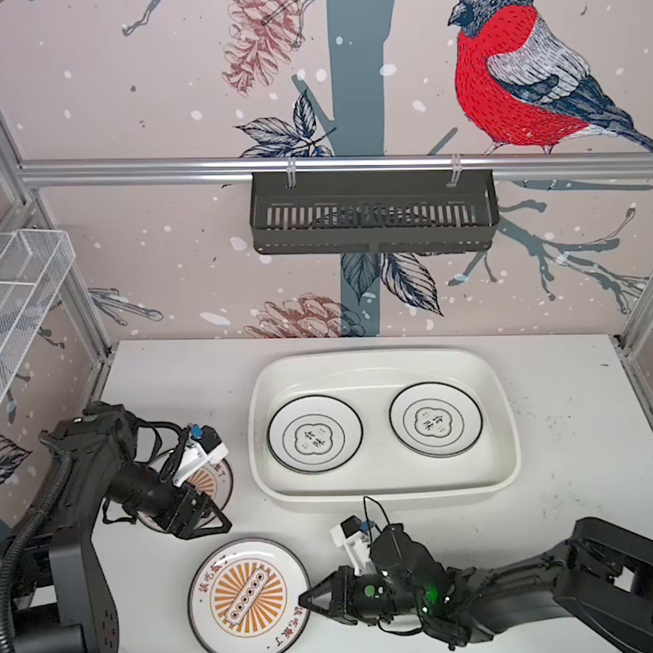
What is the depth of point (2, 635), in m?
0.398
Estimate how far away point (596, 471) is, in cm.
102.4
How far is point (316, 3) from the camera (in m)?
0.794
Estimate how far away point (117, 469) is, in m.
0.638
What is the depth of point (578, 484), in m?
1.012
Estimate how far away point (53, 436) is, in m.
0.628
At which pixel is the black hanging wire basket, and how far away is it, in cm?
(333, 211), 108.1 cm
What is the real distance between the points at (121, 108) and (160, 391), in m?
0.531
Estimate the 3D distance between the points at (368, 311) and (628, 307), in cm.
56.7
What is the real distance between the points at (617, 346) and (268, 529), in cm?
87.2
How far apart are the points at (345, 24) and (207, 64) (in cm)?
21.9
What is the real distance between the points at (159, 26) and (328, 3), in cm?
24.9
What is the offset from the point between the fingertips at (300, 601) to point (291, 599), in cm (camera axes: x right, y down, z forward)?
-1.4, -0.1, 0.6
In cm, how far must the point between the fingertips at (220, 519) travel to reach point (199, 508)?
9.1
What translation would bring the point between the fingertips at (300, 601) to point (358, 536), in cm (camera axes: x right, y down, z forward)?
8.6, -9.7, -0.4
